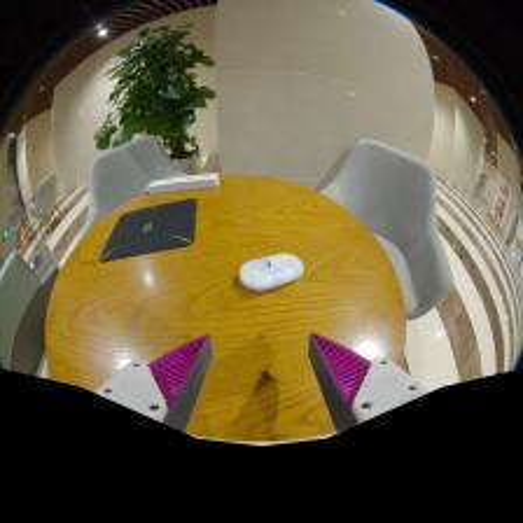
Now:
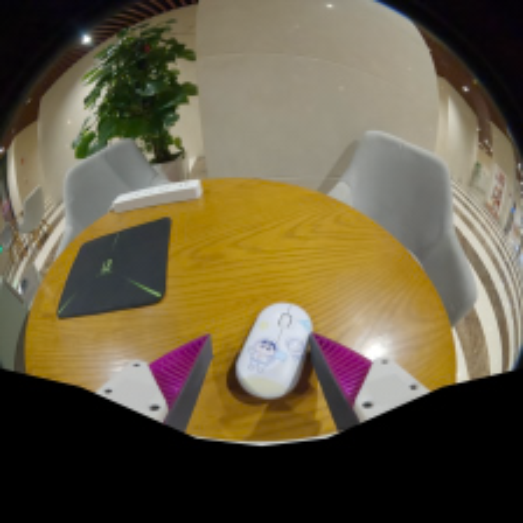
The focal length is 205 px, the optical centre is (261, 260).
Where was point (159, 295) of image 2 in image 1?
[190, 241]
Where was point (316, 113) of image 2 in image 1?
[315, 123]
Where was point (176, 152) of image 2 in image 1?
[191, 150]
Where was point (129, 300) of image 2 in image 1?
[168, 244]
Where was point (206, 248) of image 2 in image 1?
[222, 217]
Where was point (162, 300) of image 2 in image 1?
[191, 244]
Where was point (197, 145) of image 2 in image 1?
[211, 145]
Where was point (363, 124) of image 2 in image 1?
[357, 133]
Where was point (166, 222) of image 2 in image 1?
[193, 201]
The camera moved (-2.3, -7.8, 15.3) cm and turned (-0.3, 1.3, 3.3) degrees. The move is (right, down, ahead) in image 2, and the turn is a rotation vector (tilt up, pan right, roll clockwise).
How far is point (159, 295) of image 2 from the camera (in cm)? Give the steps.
In image 1: (190, 241)
Lens distortion: too large to triangulate
Depth ≈ 24.2 cm
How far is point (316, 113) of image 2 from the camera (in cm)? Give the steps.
In image 1: (315, 123)
Lens distortion: too large to triangulate
Depth ≈ 69.2 cm
